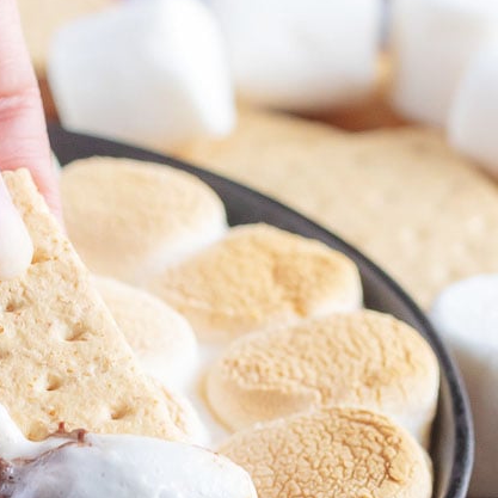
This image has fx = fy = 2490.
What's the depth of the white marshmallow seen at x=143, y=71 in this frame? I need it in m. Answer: 0.491 m
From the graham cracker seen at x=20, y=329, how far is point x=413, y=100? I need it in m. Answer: 0.224 m
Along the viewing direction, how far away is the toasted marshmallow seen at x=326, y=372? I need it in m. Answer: 0.381 m
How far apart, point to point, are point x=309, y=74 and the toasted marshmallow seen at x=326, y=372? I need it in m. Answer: 0.171 m
